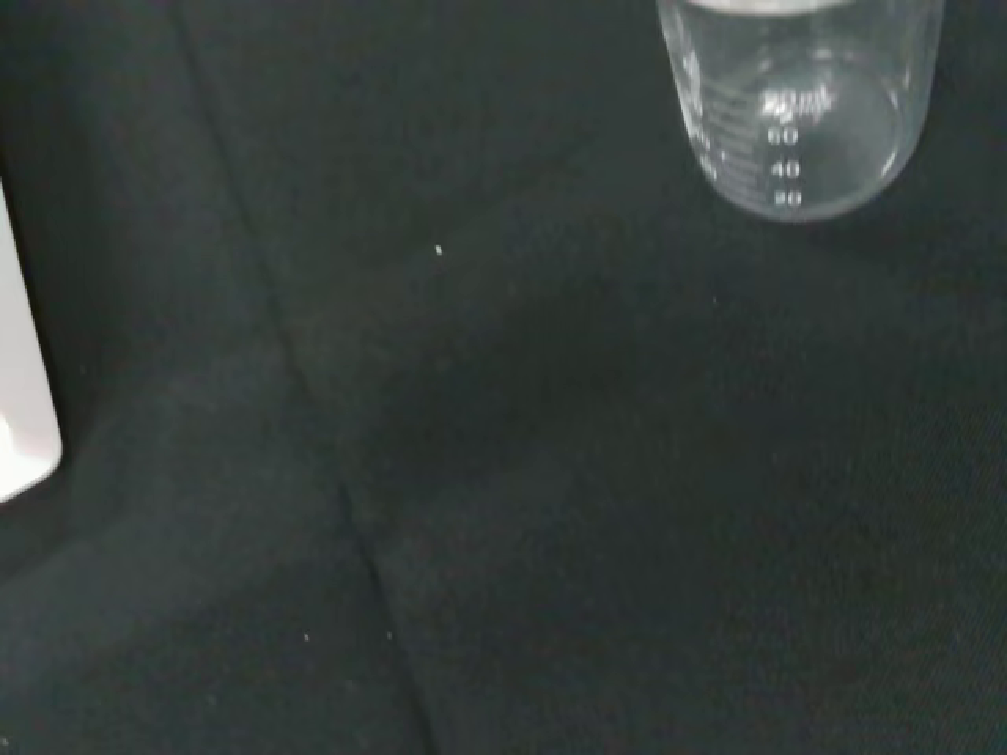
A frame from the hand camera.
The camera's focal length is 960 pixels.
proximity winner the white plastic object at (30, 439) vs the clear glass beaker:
clear glass beaker
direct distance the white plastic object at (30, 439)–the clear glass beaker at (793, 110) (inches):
7.6
